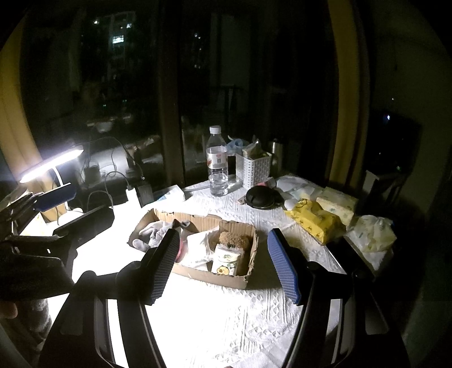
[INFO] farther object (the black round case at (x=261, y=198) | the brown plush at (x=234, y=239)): the black round case
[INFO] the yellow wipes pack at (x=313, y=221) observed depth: 38.8 cm
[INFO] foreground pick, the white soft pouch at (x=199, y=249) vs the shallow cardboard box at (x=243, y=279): the shallow cardboard box
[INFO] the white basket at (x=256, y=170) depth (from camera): 57.2 cm
